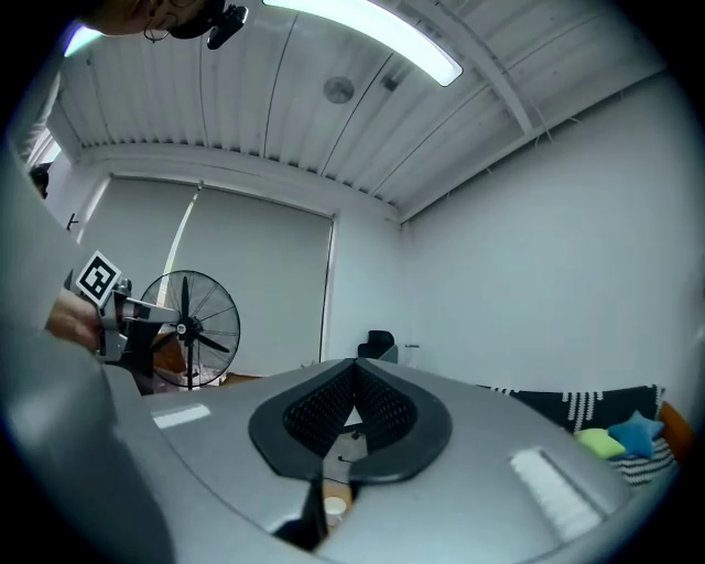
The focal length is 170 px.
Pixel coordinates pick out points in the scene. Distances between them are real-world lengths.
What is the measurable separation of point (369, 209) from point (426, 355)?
1940 millimetres

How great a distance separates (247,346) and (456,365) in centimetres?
201.5

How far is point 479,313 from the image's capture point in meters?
1.303

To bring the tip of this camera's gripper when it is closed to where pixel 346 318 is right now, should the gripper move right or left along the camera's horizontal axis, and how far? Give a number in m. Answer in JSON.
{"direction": "left", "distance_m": 0.080}

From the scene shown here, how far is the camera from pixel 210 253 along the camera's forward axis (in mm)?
1351

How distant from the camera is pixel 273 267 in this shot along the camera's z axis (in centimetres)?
162.8

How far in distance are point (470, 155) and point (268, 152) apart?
2196 millimetres

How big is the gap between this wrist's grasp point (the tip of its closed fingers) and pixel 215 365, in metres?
1.266

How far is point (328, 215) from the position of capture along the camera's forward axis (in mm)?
2062

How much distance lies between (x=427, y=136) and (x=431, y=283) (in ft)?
5.169

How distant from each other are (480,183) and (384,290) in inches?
65.03

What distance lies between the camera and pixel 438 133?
3.873 feet

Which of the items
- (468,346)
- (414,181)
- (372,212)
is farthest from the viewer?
(372,212)

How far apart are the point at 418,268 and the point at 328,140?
1802 mm

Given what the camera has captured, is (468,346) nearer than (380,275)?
Yes

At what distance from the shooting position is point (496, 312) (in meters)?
1.171

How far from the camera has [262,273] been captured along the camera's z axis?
5.118 ft

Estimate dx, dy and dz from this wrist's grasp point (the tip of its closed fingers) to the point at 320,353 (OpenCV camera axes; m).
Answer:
(-0.358, 0.737, 1.526)

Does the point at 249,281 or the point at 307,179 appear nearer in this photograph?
the point at 249,281

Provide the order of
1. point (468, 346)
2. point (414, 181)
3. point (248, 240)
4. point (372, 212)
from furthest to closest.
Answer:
1. point (372, 212)
2. point (414, 181)
3. point (248, 240)
4. point (468, 346)

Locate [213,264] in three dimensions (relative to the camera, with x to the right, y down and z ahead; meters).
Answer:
(-1.400, -0.127, 1.346)

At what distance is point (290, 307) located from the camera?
5.293 ft

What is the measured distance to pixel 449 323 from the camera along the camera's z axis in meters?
1.550

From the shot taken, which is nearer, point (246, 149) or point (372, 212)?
point (246, 149)

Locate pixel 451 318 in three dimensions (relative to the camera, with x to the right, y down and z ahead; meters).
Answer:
(0.995, 0.426, 1.553)

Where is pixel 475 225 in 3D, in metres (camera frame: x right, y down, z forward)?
(1.247, -0.545, 1.458)

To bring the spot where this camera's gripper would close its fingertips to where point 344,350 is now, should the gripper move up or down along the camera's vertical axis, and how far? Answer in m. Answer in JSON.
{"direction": "down", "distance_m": 0.681}
